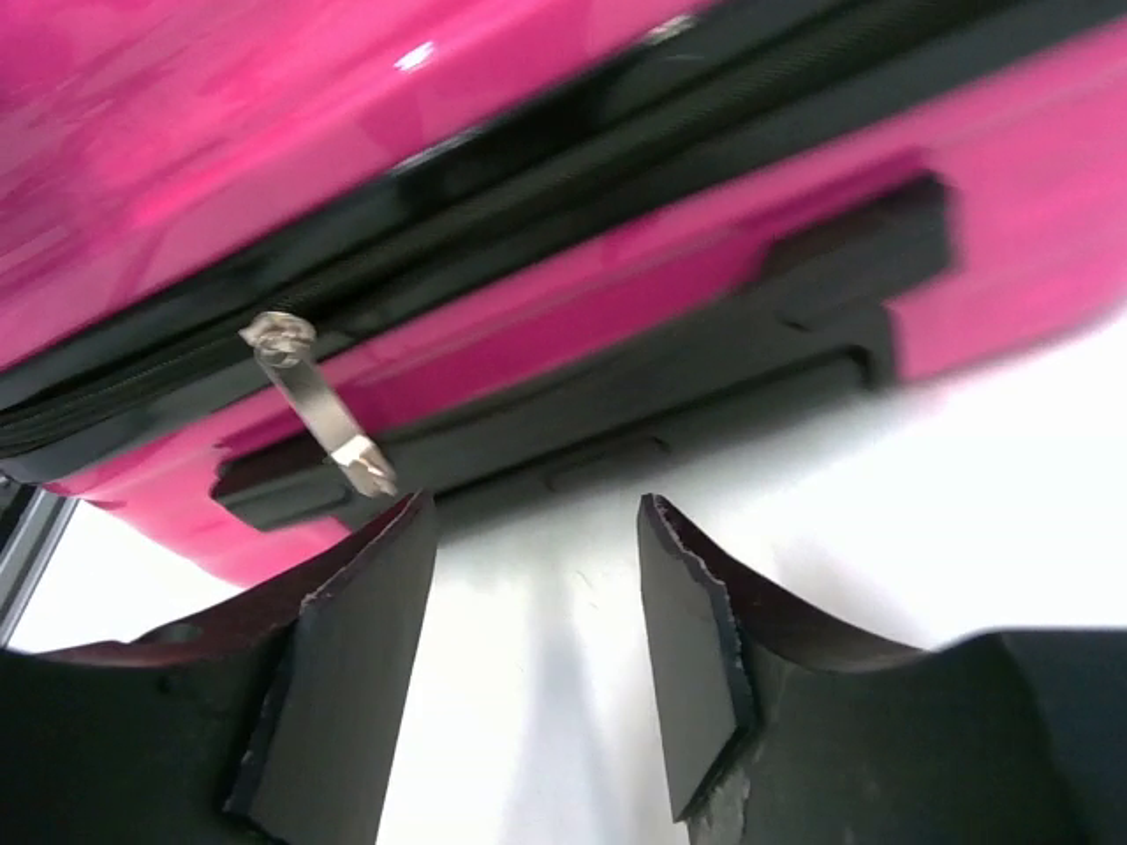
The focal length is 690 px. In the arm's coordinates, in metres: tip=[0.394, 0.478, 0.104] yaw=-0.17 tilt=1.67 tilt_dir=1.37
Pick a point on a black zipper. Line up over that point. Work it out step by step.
Black zipper: pixel (863, 34)
Spot straight below the gripper: (637, 661)
Error right in the picture ≈ 0.087 m
Error up in the picture ≈ 0.049 m
Picture right, in the arm's axes = (cos(yaw), sin(yaw)) = (cos(-0.17), sin(-0.17)) = (0.986, -0.169)
Picture up, in the arm's axes = (-sin(yaw), cos(yaw)) = (0.169, 0.986)
Move = error right × picture right + error up × picture up = 0.087 × (0.986, -0.169) + 0.049 × (0.169, 0.986) = (0.094, 0.034) m
New position = tip + move = (0.394, 0.478) + (0.094, 0.034) = (0.488, 0.512) m
Distance to move = √(0.094² + 0.034²) = 0.100 m
Lined up before the move (within 0.02 m)? 0.100 ≥ 0.02, so no
